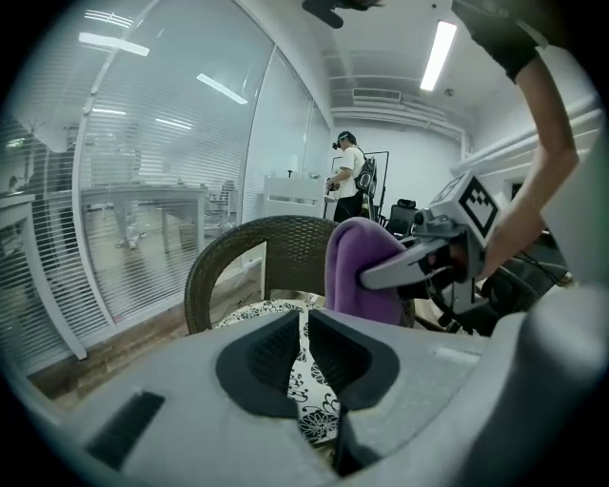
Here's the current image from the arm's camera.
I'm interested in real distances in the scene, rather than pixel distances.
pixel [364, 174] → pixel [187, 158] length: 155.6 centimetres
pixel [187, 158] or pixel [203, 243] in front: pixel [187, 158]
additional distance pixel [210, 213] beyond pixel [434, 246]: 84.9 centimetres
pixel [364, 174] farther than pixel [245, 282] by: 22.0 centimetres
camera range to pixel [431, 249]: 11.4 centimetres
